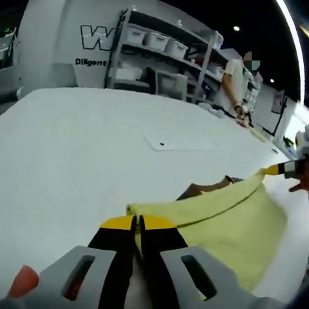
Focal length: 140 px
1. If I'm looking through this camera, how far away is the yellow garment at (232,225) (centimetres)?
16.3
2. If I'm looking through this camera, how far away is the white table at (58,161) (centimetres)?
17.5
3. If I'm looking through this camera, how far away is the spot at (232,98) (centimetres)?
117.6
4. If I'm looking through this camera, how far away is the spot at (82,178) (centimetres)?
16.7
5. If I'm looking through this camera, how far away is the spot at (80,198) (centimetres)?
14.1
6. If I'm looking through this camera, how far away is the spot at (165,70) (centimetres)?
232.5
